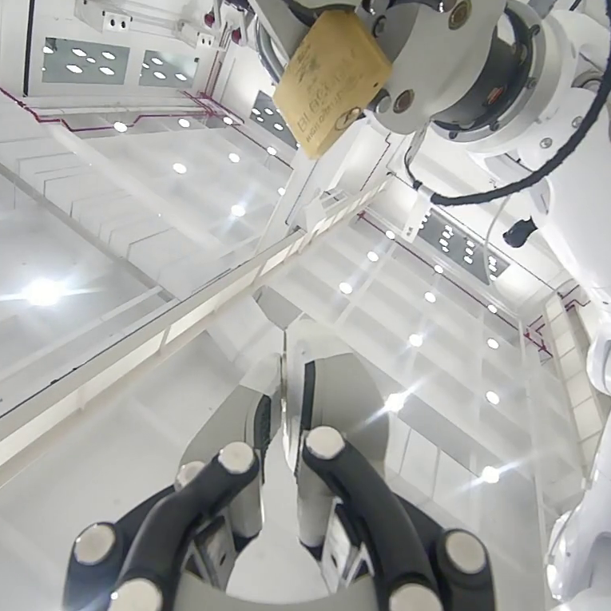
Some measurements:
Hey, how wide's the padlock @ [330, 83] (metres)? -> About 0.041 metres.
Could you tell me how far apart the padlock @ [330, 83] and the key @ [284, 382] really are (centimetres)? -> Around 10.7 centimetres, point to point.
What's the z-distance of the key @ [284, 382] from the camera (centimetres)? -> About 11.7 centimetres.
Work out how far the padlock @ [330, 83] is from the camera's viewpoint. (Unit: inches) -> Close to 5.2 inches.
